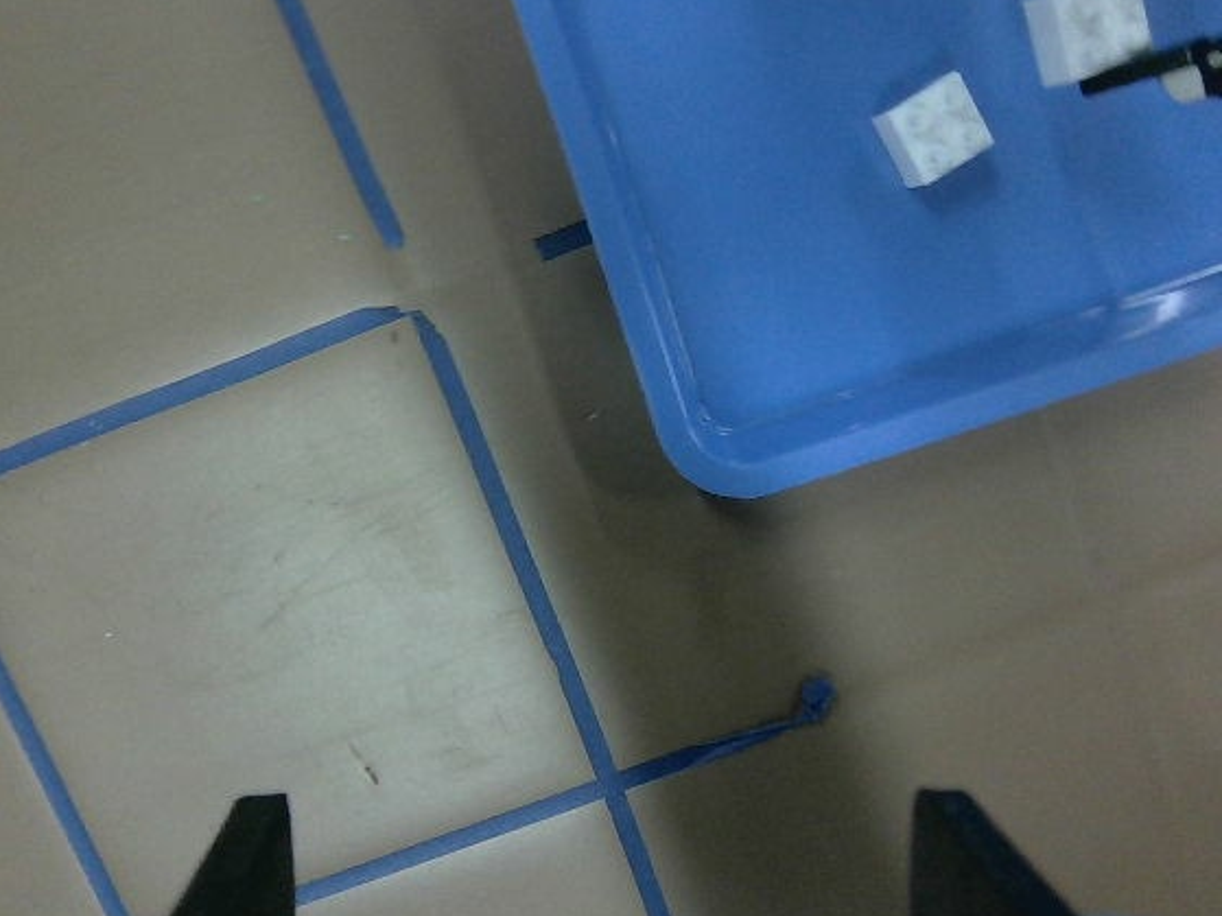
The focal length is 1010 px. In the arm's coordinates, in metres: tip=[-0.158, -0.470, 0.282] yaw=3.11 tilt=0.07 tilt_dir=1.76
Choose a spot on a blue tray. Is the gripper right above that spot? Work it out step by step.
Blue tray: pixel (825, 320)
Where the gripper would land: (546, 457)
Error right in the picture ≈ 0.121 m
Error up in the picture ≈ 0.059 m
Picture right, in the arm's axes = (cos(yaw), sin(yaw)) = (cos(3.11), sin(3.11)) = (-1.000, 0.032)
Picture up, in the arm's axes = (-sin(yaw), cos(yaw)) = (-0.032, -1.000)
Move = error right · picture right + error up · picture up = 0.121 · (-1.000, 0.032) + 0.059 · (-0.032, -1.000) = (-0.123, -0.055) m
Goal = tip + move = (-0.158, -0.470) + (-0.123, -0.055) = (-0.281, -0.525) m
Length of the move = √((-0.123)² + (-0.055)²) = 0.135 m
Lined up (within 0.02 m)? 0.135 ≥ 0.02, so no
